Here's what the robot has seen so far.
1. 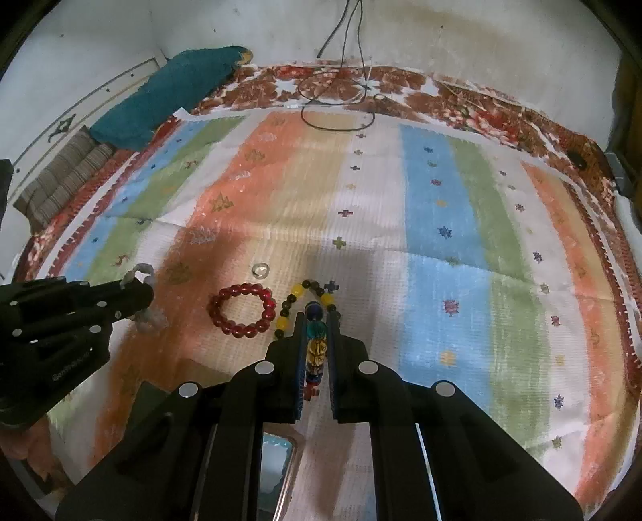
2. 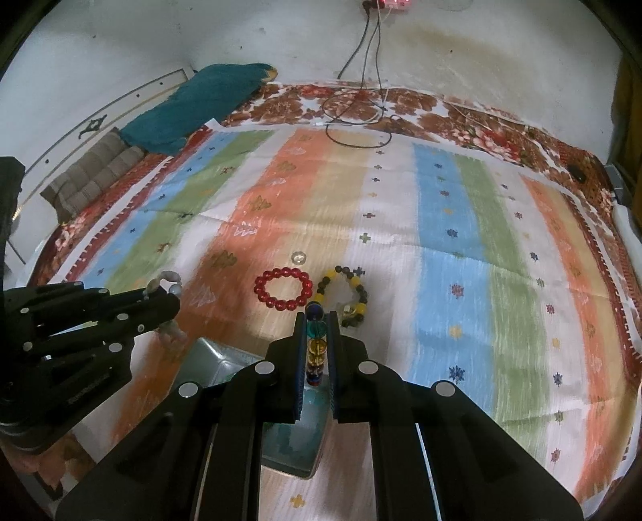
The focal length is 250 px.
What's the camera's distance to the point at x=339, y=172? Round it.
around 49 cm
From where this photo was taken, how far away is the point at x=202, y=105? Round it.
around 68 cm
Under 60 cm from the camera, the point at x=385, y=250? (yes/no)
yes
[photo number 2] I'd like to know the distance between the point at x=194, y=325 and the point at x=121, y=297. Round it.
around 17 cm
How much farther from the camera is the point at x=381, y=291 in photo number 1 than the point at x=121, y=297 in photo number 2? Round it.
15 cm
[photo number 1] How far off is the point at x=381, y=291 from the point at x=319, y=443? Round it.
around 17 cm
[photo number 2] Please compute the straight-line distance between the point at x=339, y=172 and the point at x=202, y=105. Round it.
around 62 cm
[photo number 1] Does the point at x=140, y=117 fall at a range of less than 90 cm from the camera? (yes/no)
yes
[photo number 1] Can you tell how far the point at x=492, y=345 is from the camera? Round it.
around 22 cm
